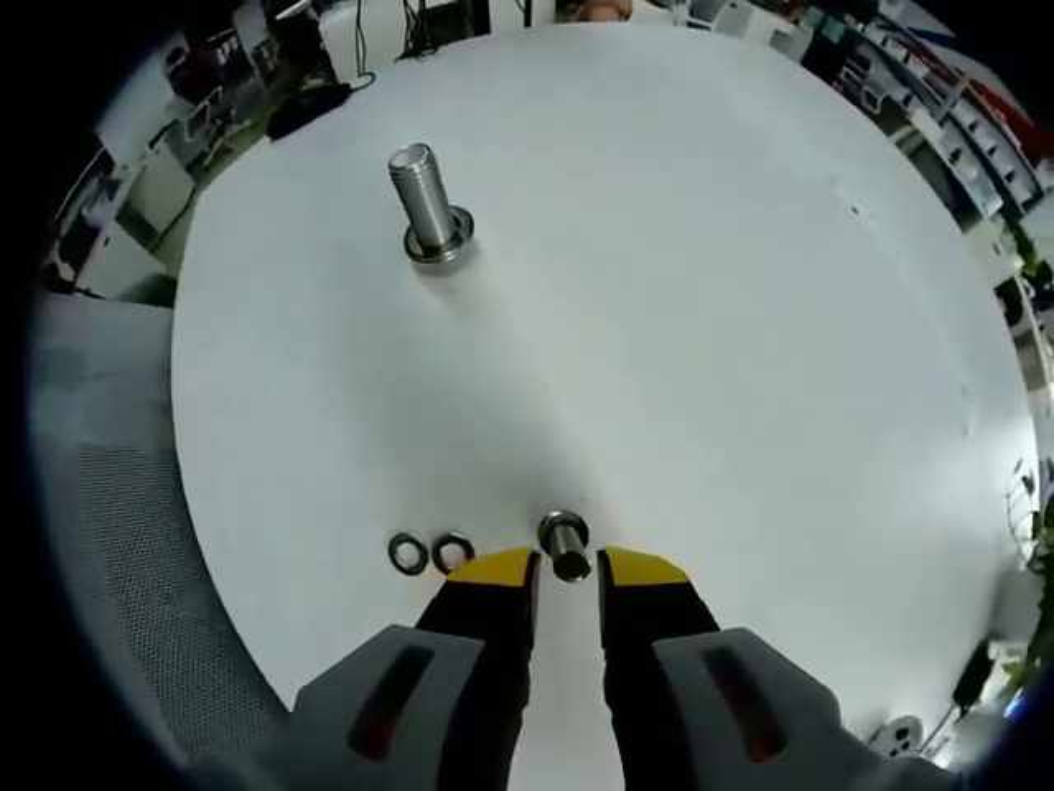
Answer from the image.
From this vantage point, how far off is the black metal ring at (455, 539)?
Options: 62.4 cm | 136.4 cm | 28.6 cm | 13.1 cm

13.1 cm

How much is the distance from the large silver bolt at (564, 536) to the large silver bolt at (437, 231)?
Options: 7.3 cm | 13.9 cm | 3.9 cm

13.9 cm

